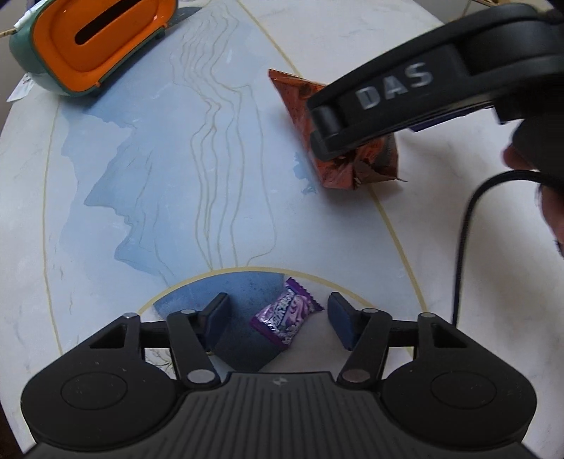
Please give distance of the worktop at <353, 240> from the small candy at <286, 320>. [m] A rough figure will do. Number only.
0.07
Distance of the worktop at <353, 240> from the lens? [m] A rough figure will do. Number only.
0.18
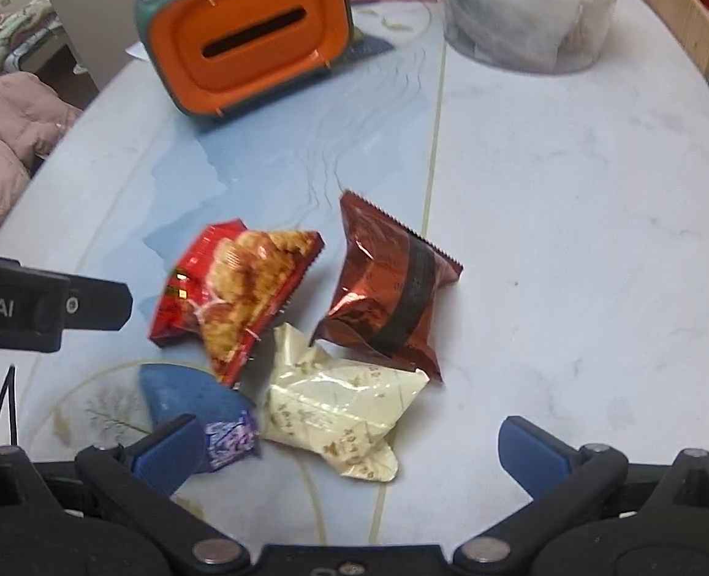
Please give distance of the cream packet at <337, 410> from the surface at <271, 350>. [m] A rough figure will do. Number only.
0.08
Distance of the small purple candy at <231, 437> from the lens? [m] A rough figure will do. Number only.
0.24
